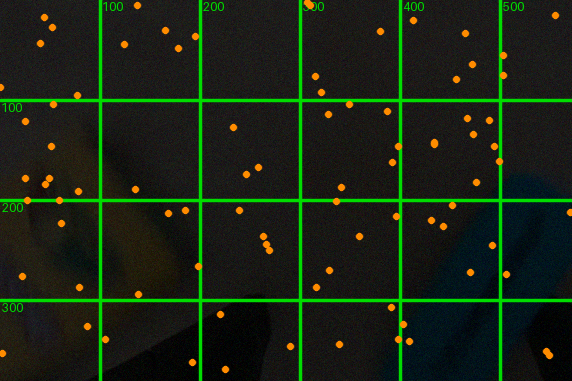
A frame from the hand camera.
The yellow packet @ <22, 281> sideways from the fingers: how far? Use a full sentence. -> The arm's lateral step to align the jaws with the yellow packet @ <22, 281> is 8.2 cm left.
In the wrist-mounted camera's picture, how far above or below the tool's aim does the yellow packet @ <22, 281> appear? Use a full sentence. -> In the end effector frame, the vertical misalignment between the approach axis and the yellow packet @ <22, 281> is 1.1 cm up.
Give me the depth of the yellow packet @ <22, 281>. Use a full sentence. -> The distance from the camera to the yellow packet @ <22, 281> is 9.9 cm.
